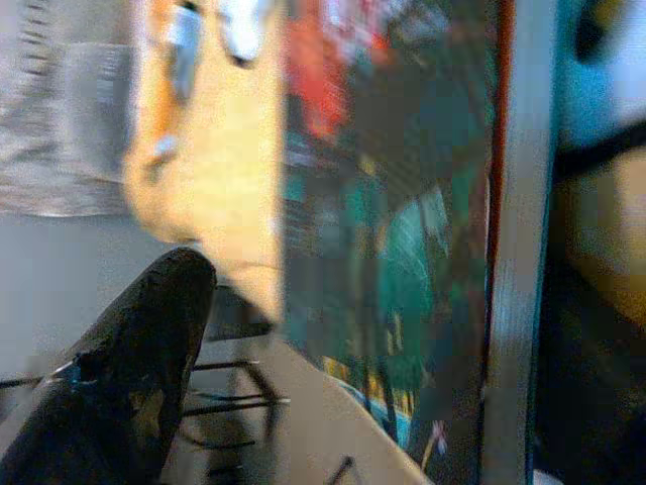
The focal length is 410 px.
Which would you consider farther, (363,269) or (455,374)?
(363,269)

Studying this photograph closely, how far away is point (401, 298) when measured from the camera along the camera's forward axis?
0.100 m

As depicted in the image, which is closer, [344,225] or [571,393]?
[571,393]

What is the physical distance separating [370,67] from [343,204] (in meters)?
0.040

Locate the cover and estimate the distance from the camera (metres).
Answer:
(395, 253), 0.101 metres

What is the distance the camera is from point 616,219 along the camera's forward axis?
0.255 feet

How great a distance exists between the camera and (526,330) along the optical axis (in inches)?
2.92

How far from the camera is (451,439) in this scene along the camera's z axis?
86 mm

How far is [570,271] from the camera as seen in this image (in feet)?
0.249

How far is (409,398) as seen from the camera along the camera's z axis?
99mm

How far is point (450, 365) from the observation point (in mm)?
86

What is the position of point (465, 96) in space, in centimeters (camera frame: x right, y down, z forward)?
(2.7, -2.7, 7.7)

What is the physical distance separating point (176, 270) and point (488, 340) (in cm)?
6.5

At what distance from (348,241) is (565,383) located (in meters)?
0.069

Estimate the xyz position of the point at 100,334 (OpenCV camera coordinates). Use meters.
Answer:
(-0.035, 0.015, 0.065)

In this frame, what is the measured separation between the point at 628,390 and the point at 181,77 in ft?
1.440

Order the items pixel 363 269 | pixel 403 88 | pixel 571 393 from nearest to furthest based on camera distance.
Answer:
pixel 571 393, pixel 403 88, pixel 363 269

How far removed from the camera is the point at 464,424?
0.084 metres
